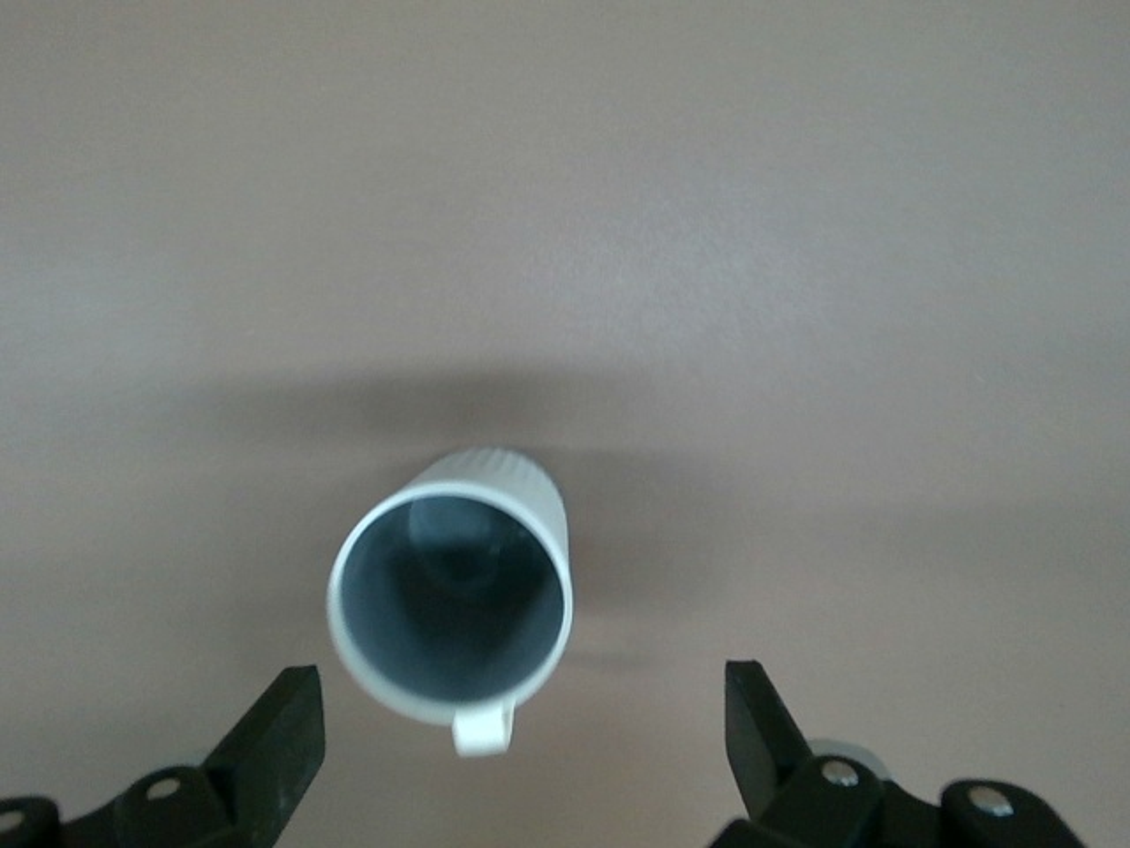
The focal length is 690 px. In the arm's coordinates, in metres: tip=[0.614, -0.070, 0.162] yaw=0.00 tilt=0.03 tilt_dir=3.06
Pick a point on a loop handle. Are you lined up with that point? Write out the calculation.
Loop handle: at (481, 725)
Spot straight below the gripper: (554, 512)
Offset right in the image: about -0.022 m
Offset up in the image: about -0.055 m
Image right, in the arm's axes = (cos(yaw), sin(yaw)) = (cos(0.00), sin(0.00)) = (1.000, 0.000)
Image up, in the arm's axes = (-sin(yaw), cos(yaw)) = (0.000, 1.000)
Move = offset right * image right + offset up * image up = -0.022 * (1.000, 0.000) + (-0.055) * (0.000, 1.000) = (-0.022, -0.055) m
Goal = tip + move = (0.614, -0.070) + (-0.022, -0.055) = (0.592, -0.125) m
Length of the move = sqrt((-0.022)^2 + (-0.055)^2) = 0.059 m
Lined up (within 0.02 m)? 0.059 >= 0.02, so no
